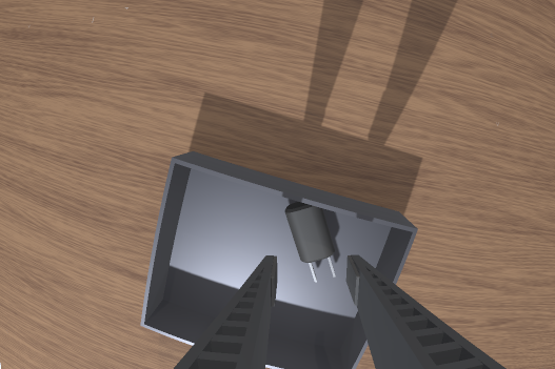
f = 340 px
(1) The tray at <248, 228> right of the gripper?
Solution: no
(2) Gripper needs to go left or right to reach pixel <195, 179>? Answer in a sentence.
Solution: Horizontally, pixel <195, 179> is offset from the gripper to the left.
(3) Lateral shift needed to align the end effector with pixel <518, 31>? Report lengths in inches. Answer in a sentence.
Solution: Seen from the wrist camera, pixel <518, 31> is offset from the fingertips by 6.5 in right.
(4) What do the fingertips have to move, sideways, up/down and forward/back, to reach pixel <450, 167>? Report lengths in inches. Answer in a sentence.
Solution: The three-part move needed to put the fingertips on pixel <450, 167> is 3.9 in right, 1.8 in up and 2.3 in forward.
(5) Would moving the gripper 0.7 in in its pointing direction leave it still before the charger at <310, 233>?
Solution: yes
